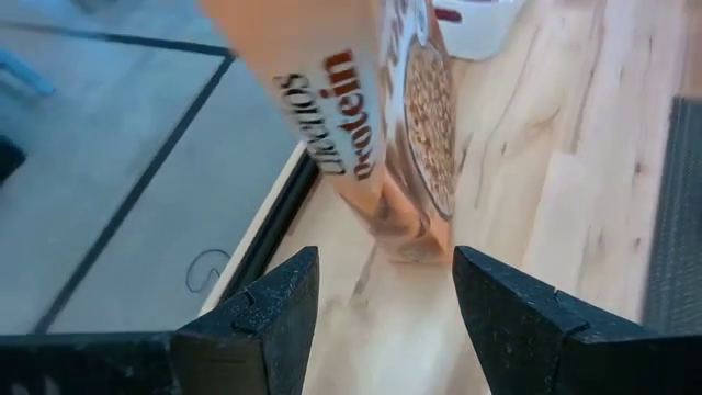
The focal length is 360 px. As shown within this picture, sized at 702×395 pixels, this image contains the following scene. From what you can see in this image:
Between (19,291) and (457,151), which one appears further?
(19,291)

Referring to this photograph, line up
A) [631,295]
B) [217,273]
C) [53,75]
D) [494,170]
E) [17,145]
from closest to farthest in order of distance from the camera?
[631,295], [494,170], [217,273], [17,145], [53,75]

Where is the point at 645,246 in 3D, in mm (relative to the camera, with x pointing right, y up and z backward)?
(243, -38, -293)

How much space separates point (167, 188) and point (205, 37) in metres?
1.011

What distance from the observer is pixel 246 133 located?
1578 millimetres

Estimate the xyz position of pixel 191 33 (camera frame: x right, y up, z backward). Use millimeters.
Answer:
(-961, 987, -2075)

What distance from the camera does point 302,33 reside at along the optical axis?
0.108 m

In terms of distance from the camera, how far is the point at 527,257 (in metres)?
0.311

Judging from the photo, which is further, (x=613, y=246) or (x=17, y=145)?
(x=17, y=145)

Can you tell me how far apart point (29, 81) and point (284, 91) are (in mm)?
2719

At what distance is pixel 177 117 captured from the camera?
1723 mm

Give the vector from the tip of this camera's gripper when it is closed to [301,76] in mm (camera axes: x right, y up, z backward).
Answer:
(-28, 61, -11)

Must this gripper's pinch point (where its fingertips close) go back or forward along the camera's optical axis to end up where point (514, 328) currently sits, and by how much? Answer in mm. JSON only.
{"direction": "back", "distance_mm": 37}

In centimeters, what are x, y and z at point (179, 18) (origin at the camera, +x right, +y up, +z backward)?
(-108.9, 113.6, -218.6)

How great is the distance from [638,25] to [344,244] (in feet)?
1.353

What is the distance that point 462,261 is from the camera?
98 millimetres

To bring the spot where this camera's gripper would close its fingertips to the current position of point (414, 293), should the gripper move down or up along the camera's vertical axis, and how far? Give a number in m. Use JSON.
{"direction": "down", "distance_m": 0.064}

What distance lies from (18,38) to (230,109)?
207.5 cm

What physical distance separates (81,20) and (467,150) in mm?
3120

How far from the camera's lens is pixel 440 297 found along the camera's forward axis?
12.29 inches

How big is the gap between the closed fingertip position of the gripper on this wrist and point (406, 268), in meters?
0.230

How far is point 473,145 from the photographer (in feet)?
1.237

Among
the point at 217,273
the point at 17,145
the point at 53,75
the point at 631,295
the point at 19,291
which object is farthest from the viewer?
the point at 53,75

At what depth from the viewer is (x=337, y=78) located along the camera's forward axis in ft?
0.396

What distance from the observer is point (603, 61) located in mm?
388

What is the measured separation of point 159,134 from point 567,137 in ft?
5.836

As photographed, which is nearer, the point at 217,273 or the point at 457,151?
the point at 457,151
